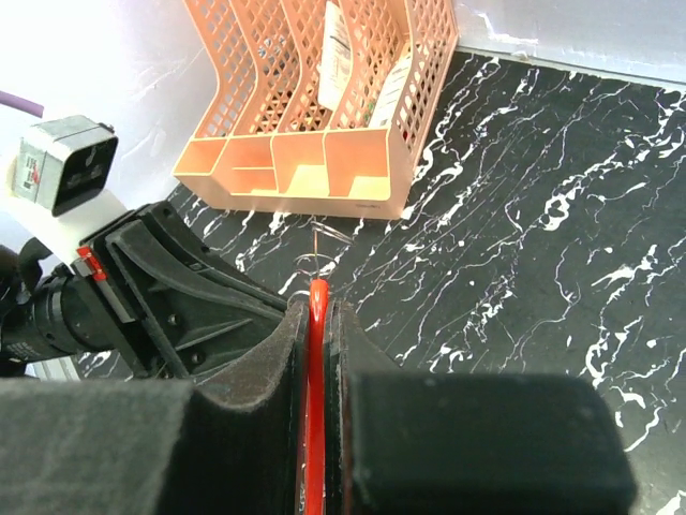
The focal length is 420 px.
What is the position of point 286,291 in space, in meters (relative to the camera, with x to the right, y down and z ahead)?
(-0.071, 0.037, 0.526)

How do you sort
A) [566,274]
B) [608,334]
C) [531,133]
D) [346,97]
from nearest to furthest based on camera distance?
1. [608,334]
2. [566,274]
3. [531,133]
4. [346,97]

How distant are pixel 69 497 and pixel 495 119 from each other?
21.89 inches

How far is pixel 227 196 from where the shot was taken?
0.604 metres

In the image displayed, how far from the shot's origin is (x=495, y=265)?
42.6cm

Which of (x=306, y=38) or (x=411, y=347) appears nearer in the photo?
(x=411, y=347)

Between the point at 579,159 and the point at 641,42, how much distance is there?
0.147m

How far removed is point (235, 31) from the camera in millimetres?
658

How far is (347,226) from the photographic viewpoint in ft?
1.745

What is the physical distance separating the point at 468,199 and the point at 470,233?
46 millimetres

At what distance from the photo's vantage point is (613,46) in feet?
1.549

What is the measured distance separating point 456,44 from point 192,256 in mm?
533

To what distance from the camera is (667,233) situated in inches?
14.63

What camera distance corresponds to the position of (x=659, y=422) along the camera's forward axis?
12.34 inches

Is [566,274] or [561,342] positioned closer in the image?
[561,342]

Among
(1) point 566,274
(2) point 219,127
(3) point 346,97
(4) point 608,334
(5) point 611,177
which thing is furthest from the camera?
(2) point 219,127

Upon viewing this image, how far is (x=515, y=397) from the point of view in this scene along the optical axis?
0.126ft

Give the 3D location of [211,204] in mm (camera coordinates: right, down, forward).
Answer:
(-203, -88, 648)

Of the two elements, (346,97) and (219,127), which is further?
(219,127)

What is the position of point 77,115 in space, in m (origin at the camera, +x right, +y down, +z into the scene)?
(-0.141, -0.077, 0.221)

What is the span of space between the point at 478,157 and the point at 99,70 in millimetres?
558

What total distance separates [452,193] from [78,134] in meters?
0.382

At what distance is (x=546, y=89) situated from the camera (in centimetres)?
50.2
